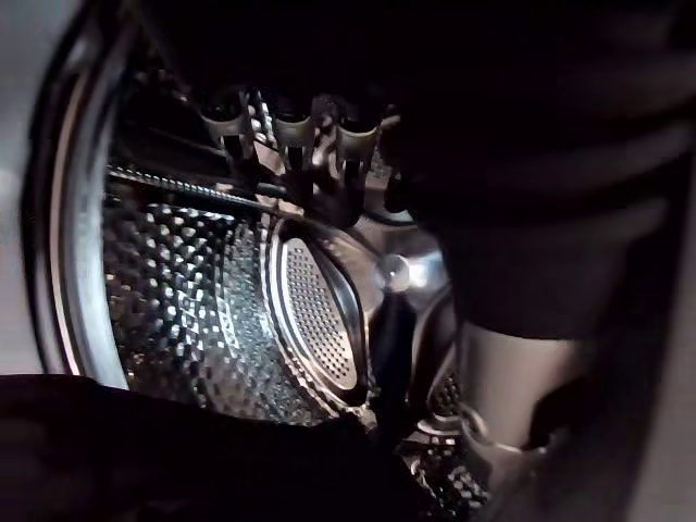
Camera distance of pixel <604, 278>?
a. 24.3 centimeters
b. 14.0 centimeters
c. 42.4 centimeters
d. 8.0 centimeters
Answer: d
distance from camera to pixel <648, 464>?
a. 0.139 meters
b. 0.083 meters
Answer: b
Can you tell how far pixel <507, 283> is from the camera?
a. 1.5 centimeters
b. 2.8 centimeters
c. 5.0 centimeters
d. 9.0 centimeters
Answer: d
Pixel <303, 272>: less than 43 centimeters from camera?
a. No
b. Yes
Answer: a
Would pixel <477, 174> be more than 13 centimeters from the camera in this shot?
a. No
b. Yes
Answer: a
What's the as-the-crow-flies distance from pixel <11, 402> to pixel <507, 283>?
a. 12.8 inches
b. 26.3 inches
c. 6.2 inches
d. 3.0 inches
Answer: c
